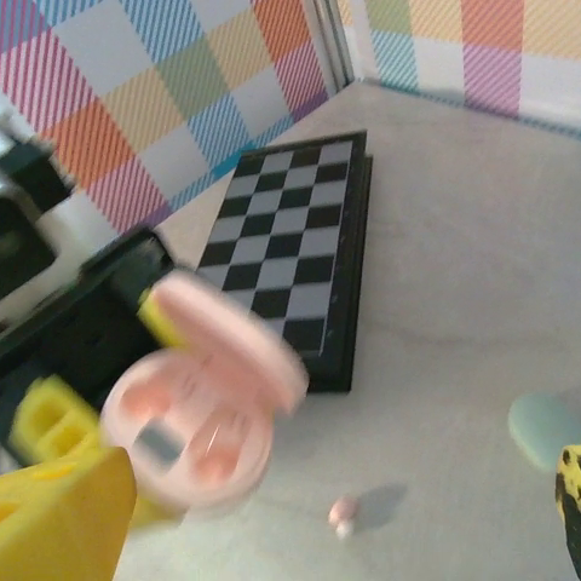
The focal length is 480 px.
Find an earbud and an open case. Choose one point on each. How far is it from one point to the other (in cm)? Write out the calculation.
Earbud: pixel (343, 515), depth ≈ 35.0 cm
Open case: pixel (203, 418), depth ≈ 14.7 cm
Difference in the image plane ≈ 13.4 cm
Depth difference = 35.0 − 14.7 = 20.3 cm
Total distance = √(difference in the image plane² + depth difference²) = √(13.4² + 20.3²) = 24.3 cm
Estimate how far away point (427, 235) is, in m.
0.529
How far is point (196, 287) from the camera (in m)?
0.143
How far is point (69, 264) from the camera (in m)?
0.188
